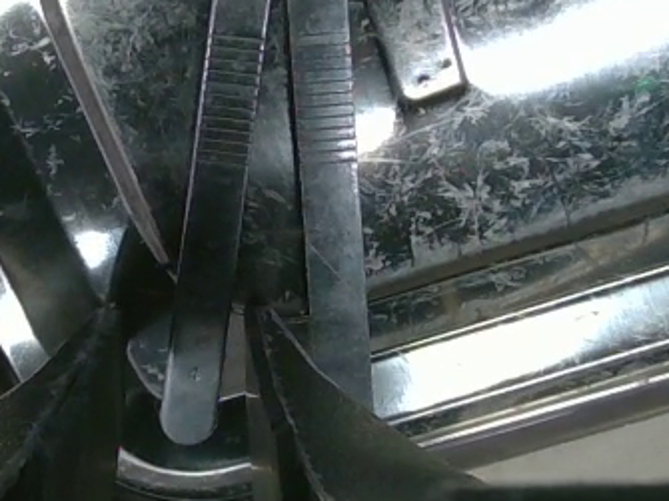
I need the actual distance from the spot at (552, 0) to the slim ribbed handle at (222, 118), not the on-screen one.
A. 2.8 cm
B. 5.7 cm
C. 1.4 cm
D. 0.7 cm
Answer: B
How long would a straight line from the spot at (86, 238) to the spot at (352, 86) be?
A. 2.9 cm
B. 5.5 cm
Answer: B
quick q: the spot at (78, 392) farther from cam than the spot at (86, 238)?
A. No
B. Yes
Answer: A
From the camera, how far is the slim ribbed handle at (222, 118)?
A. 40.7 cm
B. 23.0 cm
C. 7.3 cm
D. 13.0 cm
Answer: D
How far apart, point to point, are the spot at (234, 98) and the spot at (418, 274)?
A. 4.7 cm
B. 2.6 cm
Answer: A
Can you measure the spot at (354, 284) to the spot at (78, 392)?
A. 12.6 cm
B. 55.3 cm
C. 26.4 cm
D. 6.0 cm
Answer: D
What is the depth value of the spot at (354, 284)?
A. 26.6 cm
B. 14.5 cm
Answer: B
